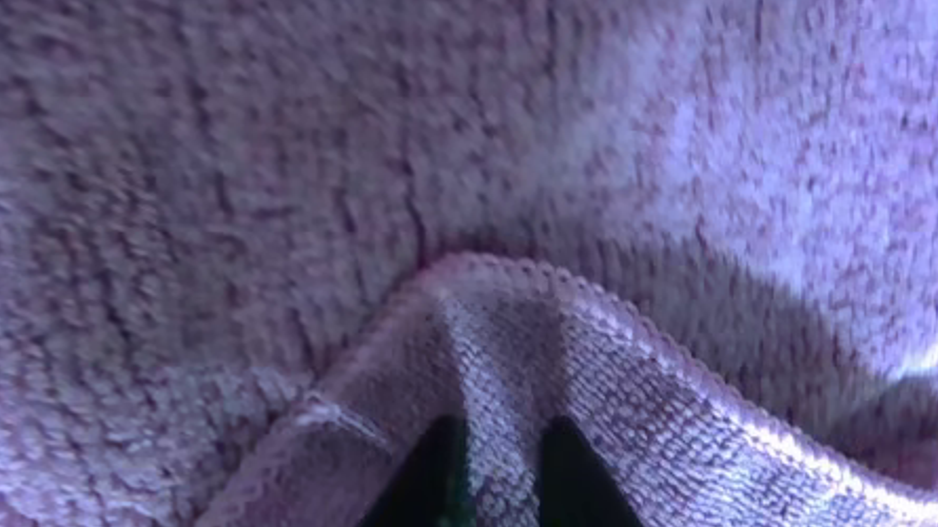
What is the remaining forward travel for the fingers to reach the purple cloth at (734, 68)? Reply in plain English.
Around 1.8 cm forward.
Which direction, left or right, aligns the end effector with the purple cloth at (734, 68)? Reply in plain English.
Right!
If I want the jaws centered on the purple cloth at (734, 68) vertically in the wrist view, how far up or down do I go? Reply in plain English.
Offset is 4.9 cm up.
